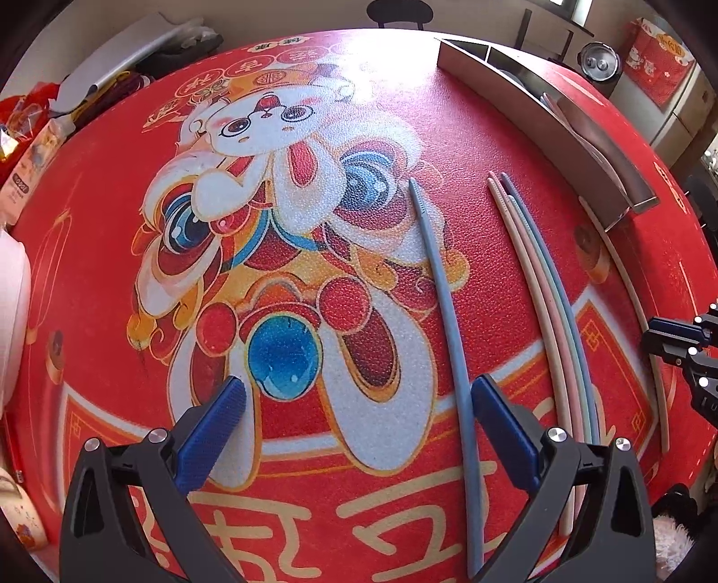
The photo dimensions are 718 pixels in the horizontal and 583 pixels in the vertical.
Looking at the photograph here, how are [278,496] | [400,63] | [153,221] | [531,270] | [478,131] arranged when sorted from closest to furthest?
[278,496], [531,270], [153,221], [478,131], [400,63]

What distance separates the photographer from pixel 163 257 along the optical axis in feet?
0.457

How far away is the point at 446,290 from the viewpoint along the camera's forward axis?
128mm

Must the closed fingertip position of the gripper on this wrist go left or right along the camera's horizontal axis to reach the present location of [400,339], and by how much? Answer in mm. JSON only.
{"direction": "right", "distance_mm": 20}

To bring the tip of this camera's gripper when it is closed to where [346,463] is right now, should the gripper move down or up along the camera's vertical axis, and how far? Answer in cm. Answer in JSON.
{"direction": "down", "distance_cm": 3.5}

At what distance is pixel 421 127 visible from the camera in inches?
7.06

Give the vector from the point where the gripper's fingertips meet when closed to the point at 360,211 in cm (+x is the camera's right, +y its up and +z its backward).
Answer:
(0.2, 8.3, -1.7)

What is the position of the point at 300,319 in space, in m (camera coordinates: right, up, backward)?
(-0.026, -0.010, -0.126)

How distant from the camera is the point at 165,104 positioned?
224 mm

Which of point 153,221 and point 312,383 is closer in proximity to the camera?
point 312,383

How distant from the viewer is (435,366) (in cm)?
11.8

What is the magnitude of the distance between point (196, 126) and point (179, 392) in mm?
234

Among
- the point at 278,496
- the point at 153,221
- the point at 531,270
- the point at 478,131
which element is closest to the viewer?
the point at 278,496

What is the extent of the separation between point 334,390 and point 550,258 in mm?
140

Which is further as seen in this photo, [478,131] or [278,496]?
[478,131]

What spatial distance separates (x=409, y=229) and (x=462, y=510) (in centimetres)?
14.5

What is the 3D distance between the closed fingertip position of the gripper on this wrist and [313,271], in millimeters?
53

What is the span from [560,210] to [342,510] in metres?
0.227

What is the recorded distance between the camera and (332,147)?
16.9 centimetres

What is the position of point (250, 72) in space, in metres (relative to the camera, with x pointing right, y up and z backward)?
(-0.130, 0.275, -0.234)

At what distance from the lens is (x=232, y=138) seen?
17.8 centimetres

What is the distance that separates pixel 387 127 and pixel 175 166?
0.564 ft

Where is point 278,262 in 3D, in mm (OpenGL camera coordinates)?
(-40, 18, -136)

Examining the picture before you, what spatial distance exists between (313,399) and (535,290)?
125mm

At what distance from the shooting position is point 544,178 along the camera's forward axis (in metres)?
0.164

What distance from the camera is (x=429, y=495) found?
0.316 feet

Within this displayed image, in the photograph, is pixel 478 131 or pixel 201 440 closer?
pixel 201 440
